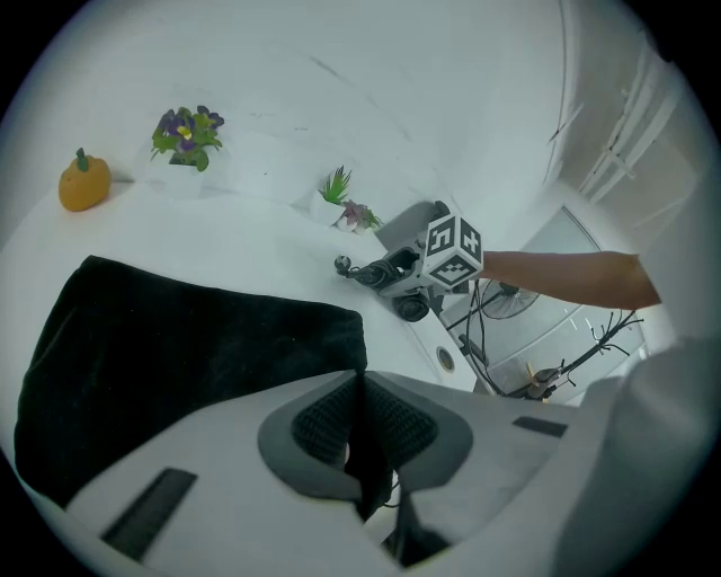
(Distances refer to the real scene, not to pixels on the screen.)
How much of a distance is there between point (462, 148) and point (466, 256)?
1.902ft

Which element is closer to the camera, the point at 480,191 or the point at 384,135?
the point at 384,135

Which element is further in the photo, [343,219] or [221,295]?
[343,219]

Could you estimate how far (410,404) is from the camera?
0.067 metres

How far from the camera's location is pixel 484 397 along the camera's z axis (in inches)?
2.33

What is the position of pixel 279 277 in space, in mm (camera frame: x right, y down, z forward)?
(-121, -16, 243)

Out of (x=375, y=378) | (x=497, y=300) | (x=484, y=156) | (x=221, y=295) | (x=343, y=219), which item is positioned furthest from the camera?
(x=497, y=300)

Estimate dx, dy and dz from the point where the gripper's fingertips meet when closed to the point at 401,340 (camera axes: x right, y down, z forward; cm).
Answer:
(7.1, 4.7, 20.4)

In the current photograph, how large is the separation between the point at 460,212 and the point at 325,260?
34.74 inches

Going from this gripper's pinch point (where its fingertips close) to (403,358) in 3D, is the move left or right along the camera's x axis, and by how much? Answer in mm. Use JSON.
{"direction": "right", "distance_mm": 69}

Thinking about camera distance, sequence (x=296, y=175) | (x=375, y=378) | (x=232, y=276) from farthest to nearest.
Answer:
(x=296, y=175), (x=232, y=276), (x=375, y=378)

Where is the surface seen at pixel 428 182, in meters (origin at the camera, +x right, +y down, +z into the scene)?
(0.252, -0.395, 0.545)

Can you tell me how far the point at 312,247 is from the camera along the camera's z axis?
340 mm

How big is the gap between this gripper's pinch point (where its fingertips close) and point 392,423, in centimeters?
3.9

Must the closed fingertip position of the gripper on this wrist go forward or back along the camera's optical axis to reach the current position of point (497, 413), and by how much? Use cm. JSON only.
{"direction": "back", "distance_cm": 6.4}

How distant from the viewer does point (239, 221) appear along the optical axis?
0.849 ft

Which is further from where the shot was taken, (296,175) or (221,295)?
(296,175)

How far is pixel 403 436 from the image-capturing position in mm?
69

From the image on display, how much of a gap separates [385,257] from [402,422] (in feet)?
1.057

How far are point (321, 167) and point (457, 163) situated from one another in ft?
1.751

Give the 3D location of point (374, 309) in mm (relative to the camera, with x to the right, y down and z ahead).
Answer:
(28, 41, 328)

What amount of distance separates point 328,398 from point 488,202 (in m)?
1.312

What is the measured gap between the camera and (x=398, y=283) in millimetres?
314

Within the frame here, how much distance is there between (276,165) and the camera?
298 millimetres

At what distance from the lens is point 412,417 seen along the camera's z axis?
0.065m

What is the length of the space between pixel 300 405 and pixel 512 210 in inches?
79.05

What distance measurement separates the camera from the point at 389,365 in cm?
25.7
